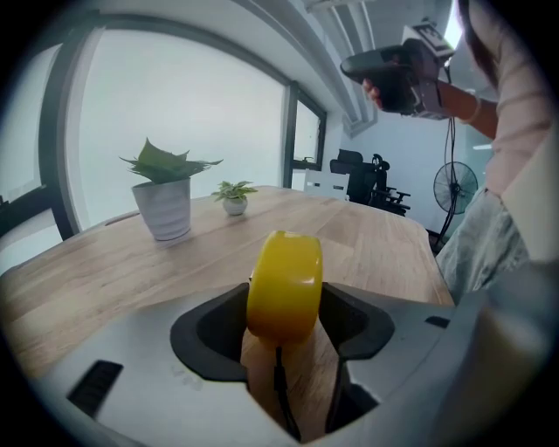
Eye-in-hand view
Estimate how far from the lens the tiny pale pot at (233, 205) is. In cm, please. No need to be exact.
Approximately 28 centimeters.
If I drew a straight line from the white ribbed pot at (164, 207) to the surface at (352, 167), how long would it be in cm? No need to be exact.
Looks like 172 centimeters.
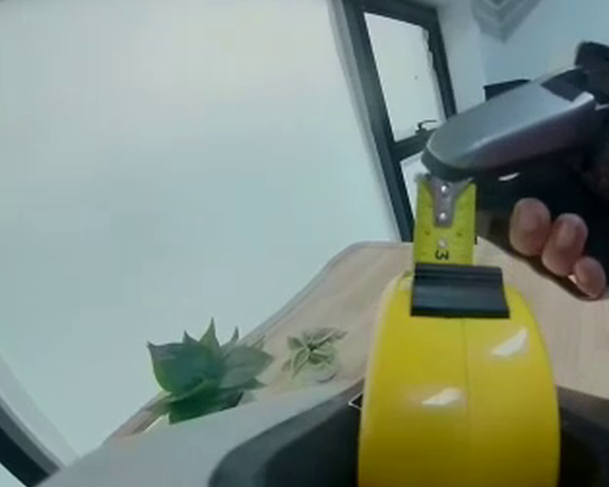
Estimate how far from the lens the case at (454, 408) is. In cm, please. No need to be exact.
Approximately 6 centimeters.
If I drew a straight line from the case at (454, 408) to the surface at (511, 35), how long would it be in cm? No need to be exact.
Looks like 303 centimeters.
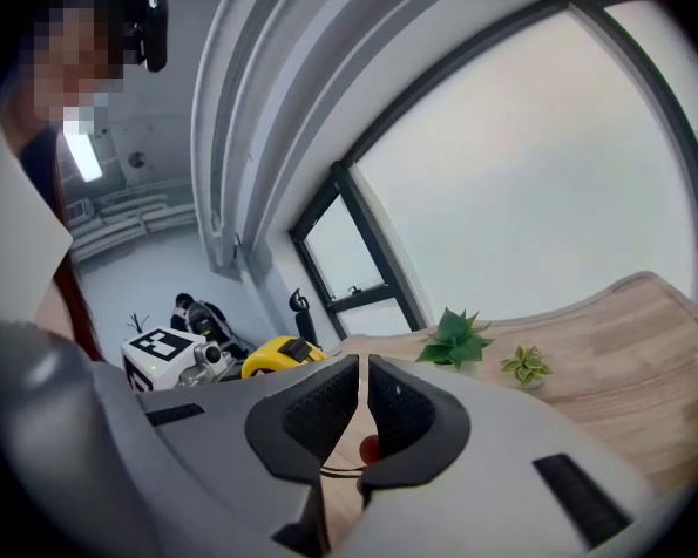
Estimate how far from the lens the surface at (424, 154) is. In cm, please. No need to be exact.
Approximately 71 centimeters.
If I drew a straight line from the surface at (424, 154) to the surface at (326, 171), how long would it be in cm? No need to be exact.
Looks like 64 centimeters.
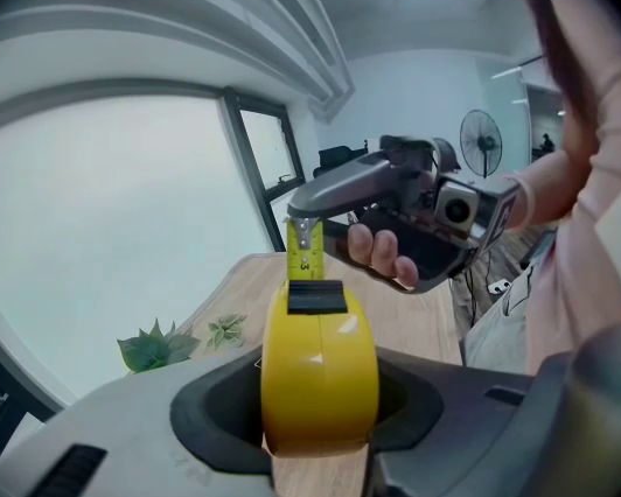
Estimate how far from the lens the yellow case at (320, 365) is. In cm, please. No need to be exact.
Approximately 6 centimeters.
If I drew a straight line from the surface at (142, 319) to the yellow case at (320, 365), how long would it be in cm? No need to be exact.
Looks like 94 centimeters.
